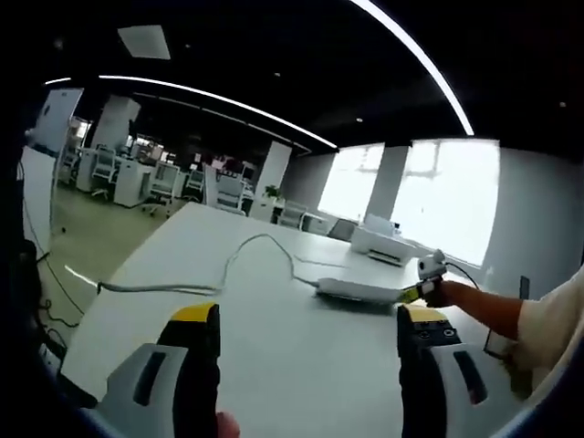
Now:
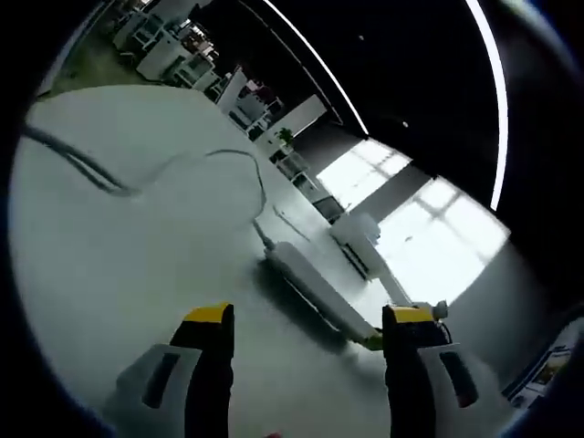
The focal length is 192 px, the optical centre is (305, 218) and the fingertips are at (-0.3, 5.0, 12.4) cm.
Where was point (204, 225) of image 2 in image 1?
[272, 290]
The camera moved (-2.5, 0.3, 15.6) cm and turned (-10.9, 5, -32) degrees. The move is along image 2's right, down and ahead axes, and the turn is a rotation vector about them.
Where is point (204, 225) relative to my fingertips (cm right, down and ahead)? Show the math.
Same point in image 1: (272, 290)
Lens distortion: too large to triangulate
Depth ≈ 19.4 cm
Right of the camera ≈ -11.3 cm
Down from the camera ≈ 0.8 cm
From the fingertips = (right, down, depth) − fingertips = (-11.3, 0.8, 19.4) − (-0.3, 5.0, 12.4) = (-11.0, -4.2, 7.0) cm
Between the fingers? no
